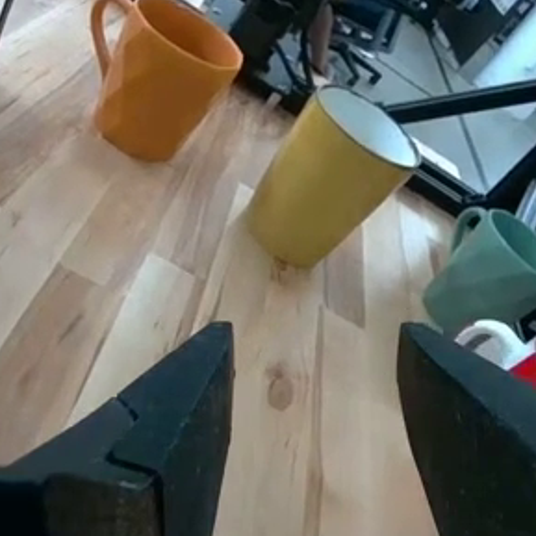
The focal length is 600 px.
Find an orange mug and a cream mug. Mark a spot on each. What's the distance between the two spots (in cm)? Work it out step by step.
Orange mug: pixel (164, 76), depth ≈ 41.8 cm
Cream mug: pixel (325, 177), depth ≈ 42.5 cm
Difference in the image plane ≈ 13.2 cm
Depth difference = 42.5 − 41.8 = 0.7 cm
Straight-line distance = √(difference in the image plane² + depth difference²) = √(13.2² + 0.7²) = 13.2 cm
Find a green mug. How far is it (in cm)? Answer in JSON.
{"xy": [497, 271], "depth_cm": 49.4}
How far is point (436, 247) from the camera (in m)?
0.664
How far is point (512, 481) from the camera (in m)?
0.067
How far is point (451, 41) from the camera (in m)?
4.307
